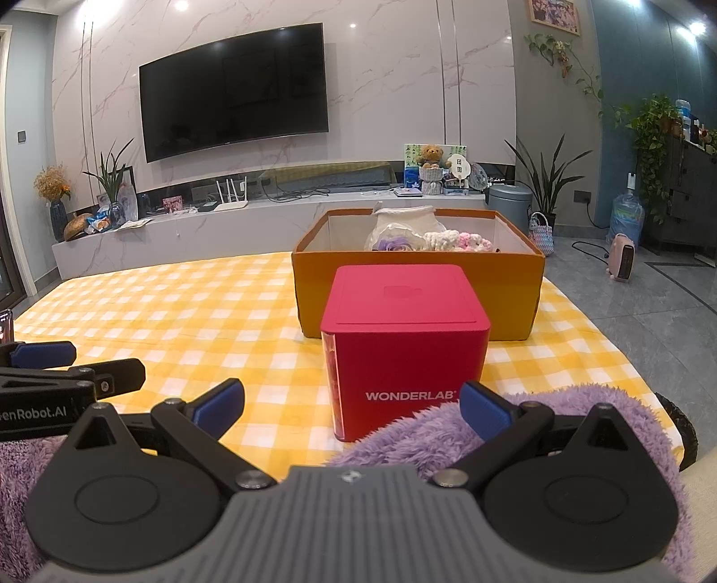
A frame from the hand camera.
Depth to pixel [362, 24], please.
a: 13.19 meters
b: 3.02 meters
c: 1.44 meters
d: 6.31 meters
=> c: 1.44 meters
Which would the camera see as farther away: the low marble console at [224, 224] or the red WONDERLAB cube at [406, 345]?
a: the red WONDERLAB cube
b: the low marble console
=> b: the low marble console
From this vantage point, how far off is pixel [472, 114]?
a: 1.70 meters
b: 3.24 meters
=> a: 1.70 meters
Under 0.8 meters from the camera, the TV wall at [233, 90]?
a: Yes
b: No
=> b: No
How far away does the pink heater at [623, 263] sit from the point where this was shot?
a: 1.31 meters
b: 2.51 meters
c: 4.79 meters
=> a: 1.31 meters
